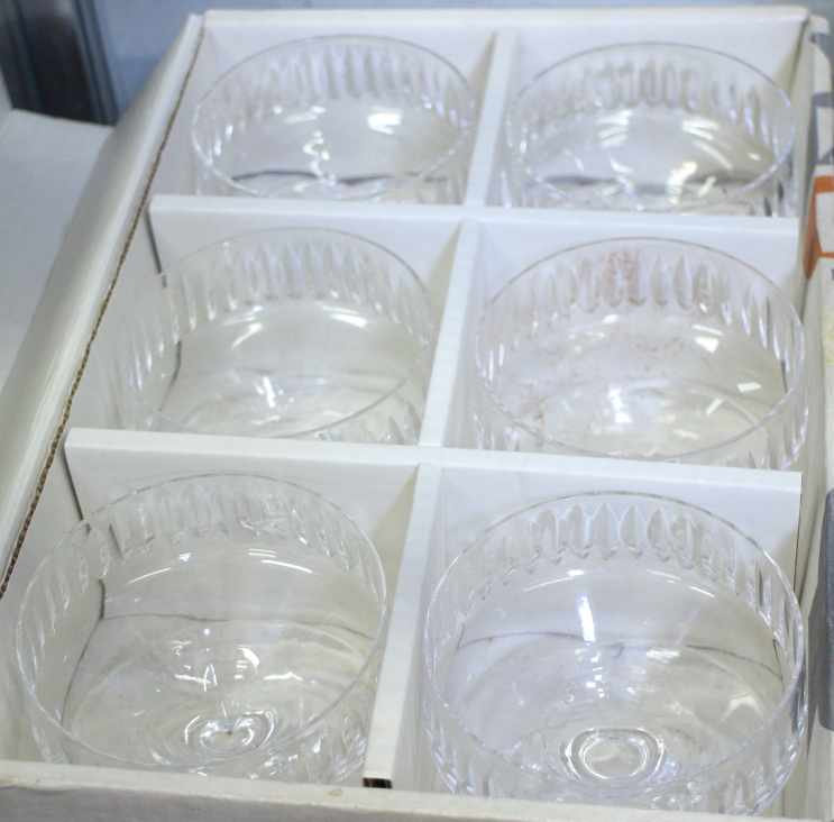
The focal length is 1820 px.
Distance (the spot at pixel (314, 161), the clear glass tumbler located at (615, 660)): 23 cm.
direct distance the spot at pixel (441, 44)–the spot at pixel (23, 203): 17 cm.
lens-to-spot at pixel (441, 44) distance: 62 cm.
